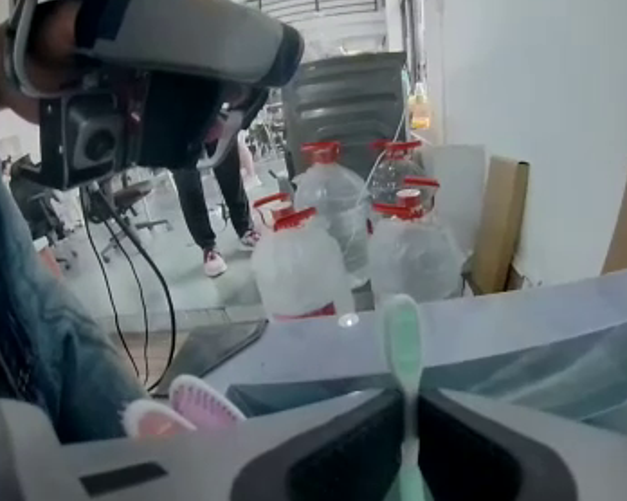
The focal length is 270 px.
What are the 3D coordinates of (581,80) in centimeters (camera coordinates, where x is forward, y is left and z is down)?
(29.2, -46.7, -33.8)

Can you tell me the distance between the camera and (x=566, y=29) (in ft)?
0.953

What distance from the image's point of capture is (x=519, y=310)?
0.428ft

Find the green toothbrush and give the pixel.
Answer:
[400,336]

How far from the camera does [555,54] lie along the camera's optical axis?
34.4 centimetres

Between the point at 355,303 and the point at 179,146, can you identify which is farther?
the point at 355,303

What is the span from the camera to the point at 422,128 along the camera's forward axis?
5.340 feet

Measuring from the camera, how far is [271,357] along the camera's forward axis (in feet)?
0.538

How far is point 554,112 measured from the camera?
1.307 feet

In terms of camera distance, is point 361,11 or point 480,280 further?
point 361,11

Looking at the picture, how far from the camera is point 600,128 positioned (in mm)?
271

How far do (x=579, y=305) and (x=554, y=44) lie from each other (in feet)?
2.063

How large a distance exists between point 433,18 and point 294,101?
1057 mm

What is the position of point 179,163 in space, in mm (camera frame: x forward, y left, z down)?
(154, 77, -48)

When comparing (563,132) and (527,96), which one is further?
(527,96)

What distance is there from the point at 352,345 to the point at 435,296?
23.64 inches

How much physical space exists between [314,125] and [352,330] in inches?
40.41

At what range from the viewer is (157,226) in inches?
97.48
